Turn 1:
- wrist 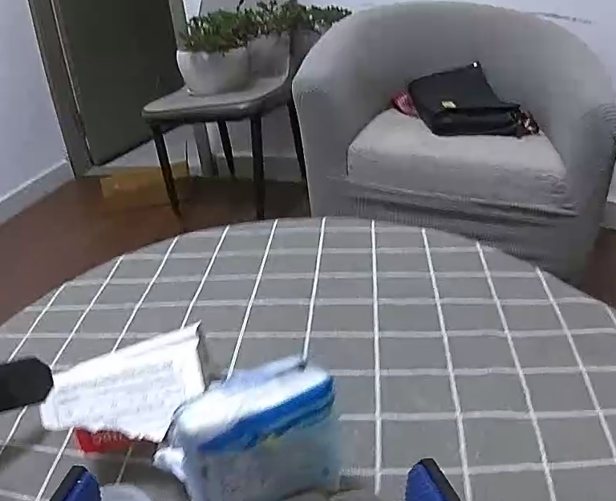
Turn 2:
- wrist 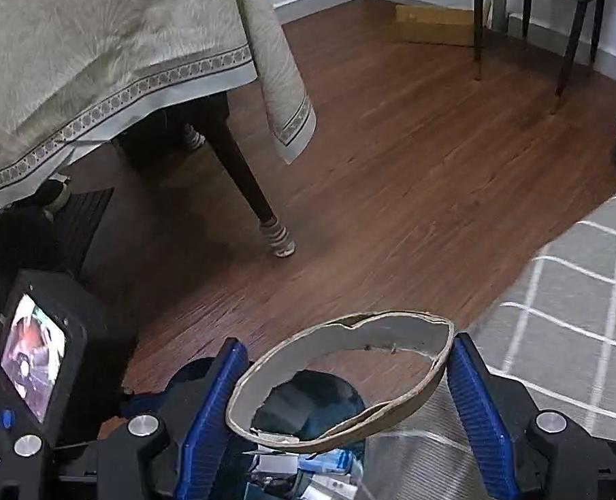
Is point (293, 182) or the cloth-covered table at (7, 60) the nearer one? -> The cloth-covered table at (7, 60)
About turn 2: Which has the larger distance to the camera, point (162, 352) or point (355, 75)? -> Point (355, 75)
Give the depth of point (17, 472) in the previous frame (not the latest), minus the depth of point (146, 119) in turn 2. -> -86.9 centimeters
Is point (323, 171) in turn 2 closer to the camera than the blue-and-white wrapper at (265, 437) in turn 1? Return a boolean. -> False
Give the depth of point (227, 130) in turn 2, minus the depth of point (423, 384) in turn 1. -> 42.2 centimeters
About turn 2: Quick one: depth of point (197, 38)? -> Approx. 43.8 centimeters
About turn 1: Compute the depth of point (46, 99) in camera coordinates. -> Approx. 211.8 centimeters
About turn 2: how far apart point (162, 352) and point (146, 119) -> Approx. 66.0 centimeters
